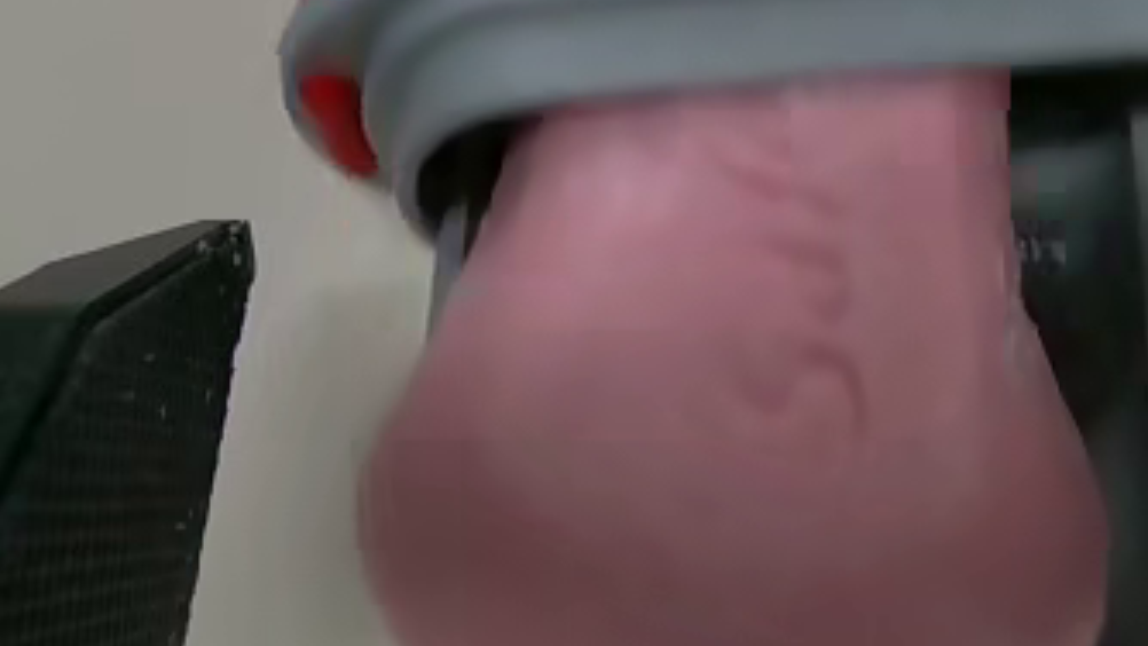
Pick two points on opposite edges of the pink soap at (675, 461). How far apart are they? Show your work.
True size ≈ 4.0 cm
Edge pixels: (361, 497), (1068, 418)
Size in the image = sqrt((1068 - 361)^2 + (497 - 418)^2) = 711 px
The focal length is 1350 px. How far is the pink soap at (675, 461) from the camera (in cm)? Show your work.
Distance from the camera = focal length * true size / size in the image = 1350 * 4.0 / 711 = 7.6 cm
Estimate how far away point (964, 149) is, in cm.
8.3
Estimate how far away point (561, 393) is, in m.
0.076
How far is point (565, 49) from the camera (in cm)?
8.5
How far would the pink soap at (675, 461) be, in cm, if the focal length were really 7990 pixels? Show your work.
Distance from the camera = focal length * true size / size in the image = 7990 * 4.0 / 711 = 45.0 cm
